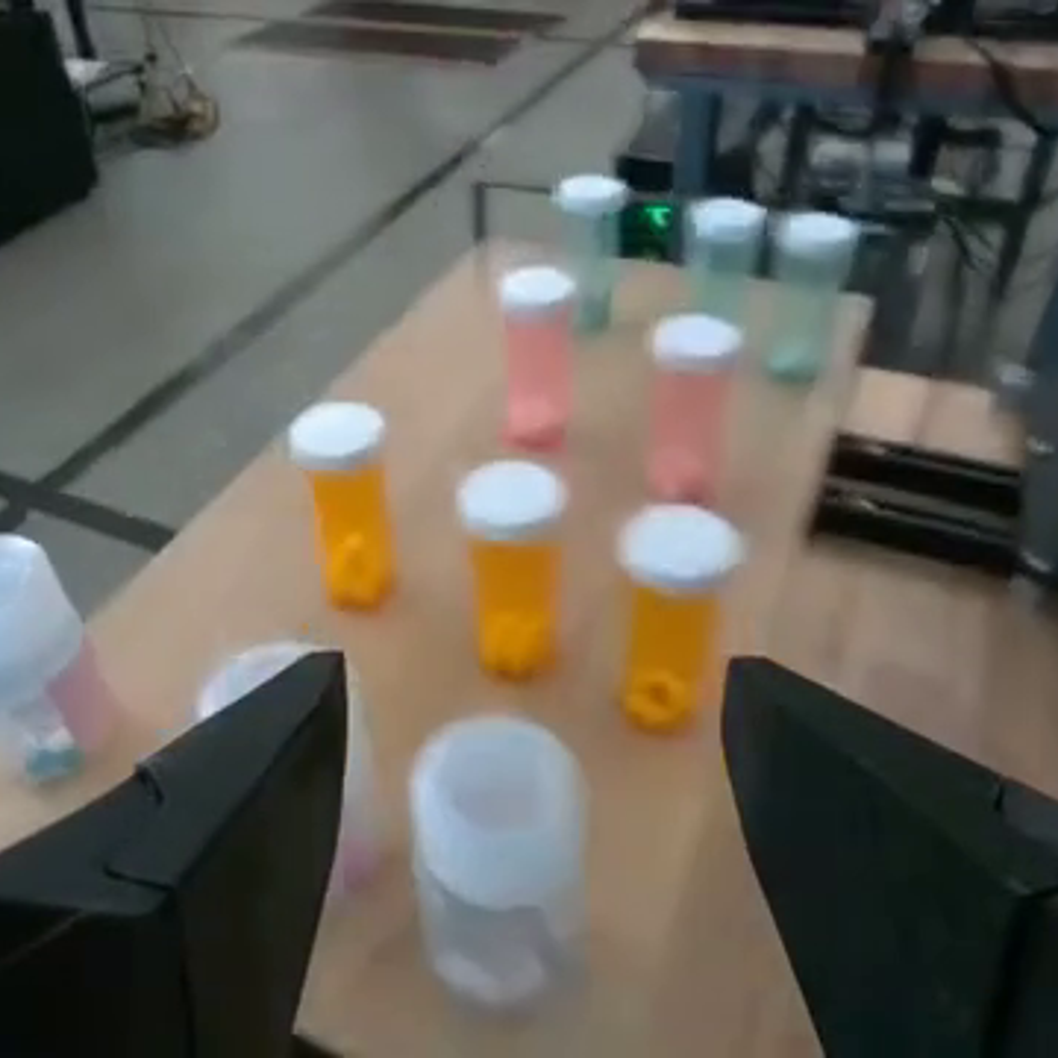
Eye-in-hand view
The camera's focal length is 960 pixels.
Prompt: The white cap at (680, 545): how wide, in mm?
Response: 28

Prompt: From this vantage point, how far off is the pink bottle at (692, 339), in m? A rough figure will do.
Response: 0.30

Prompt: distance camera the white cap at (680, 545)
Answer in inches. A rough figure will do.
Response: 9

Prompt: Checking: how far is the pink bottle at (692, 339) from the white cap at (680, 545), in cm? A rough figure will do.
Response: 10

